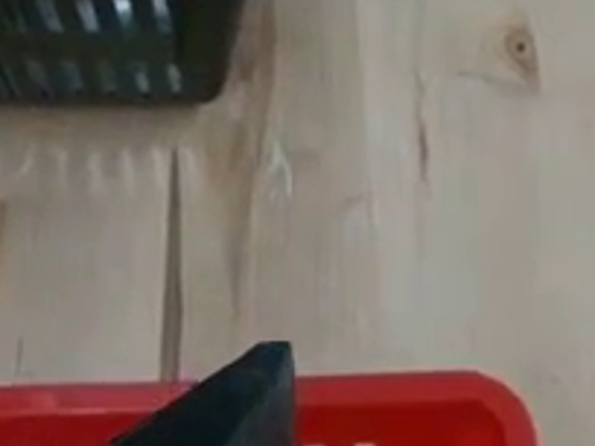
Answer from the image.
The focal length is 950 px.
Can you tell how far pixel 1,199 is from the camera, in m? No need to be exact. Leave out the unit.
0.21
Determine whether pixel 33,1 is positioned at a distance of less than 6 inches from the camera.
No.
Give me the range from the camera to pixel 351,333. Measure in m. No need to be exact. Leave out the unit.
0.19
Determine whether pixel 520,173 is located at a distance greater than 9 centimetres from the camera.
Yes.
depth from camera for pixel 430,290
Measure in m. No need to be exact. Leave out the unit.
0.20
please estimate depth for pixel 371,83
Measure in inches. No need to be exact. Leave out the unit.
9
